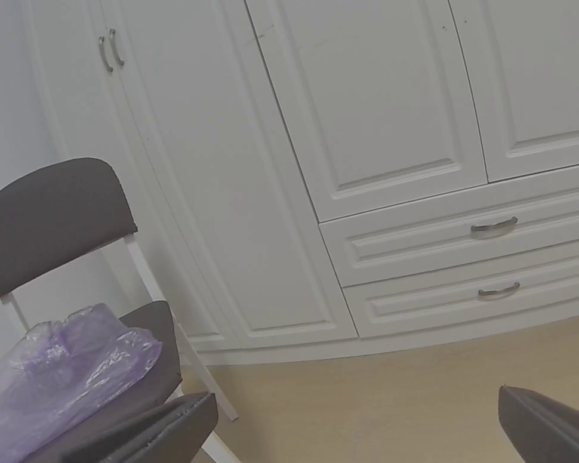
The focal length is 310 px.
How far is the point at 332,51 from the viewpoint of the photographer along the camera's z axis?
578 millimetres

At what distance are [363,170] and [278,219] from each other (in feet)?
0.793

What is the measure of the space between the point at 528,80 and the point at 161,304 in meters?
0.899

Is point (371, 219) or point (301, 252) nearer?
point (371, 219)

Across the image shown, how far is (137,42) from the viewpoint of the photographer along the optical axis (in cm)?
70.2

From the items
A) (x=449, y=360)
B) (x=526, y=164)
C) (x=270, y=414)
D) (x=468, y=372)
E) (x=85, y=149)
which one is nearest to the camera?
(x=526, y=164)

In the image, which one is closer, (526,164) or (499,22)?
(499,22)

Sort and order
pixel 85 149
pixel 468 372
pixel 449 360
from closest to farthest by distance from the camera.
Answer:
1. pixel 468 372
2. pixel 449 360
3. pixel 85 149

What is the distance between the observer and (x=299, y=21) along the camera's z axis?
0.574m

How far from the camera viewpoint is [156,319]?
0.577 m

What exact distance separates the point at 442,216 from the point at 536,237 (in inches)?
9.34

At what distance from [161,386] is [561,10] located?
3.107ft

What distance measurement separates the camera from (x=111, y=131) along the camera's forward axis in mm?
829

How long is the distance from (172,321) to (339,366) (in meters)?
0.531

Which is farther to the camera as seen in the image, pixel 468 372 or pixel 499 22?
pixel 468 372

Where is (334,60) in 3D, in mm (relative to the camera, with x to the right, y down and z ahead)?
(82, -351, 584)

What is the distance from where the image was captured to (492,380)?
590mm

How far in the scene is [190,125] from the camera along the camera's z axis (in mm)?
743

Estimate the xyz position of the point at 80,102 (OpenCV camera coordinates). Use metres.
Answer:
(-0.643, -0.381, 0.828)

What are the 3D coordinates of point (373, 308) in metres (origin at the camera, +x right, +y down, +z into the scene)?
(0.221, 0.207, 0.786)

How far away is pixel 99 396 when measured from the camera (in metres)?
0.339

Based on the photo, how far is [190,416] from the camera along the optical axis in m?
0.077

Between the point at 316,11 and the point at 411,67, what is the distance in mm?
227
